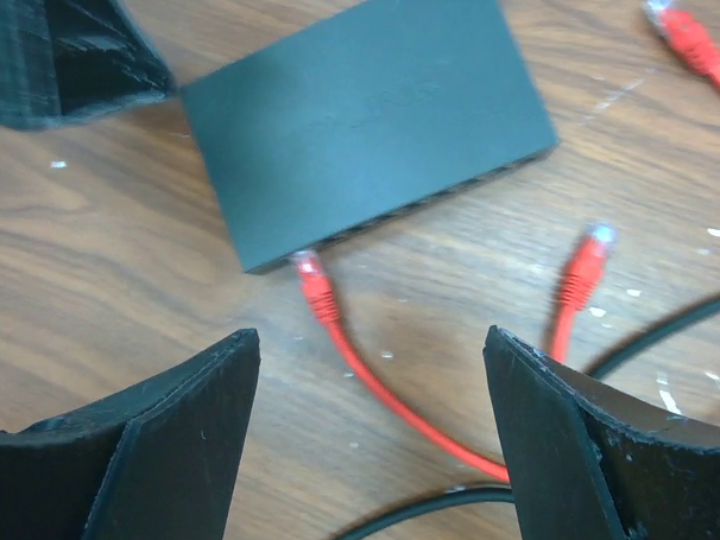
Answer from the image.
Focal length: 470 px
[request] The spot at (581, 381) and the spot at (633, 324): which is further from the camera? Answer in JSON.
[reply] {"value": "spot at (633, 324)"}
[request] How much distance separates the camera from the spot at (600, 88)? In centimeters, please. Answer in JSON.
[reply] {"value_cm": 23.0}
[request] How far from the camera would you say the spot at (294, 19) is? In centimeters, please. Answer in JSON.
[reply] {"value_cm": 25.5}
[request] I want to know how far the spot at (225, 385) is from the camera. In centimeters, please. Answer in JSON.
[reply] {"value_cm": 11.4}
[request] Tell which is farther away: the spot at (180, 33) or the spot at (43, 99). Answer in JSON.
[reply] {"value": "spot at (180, 33)"}
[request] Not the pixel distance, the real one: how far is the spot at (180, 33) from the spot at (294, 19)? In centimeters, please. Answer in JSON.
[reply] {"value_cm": 6.5}
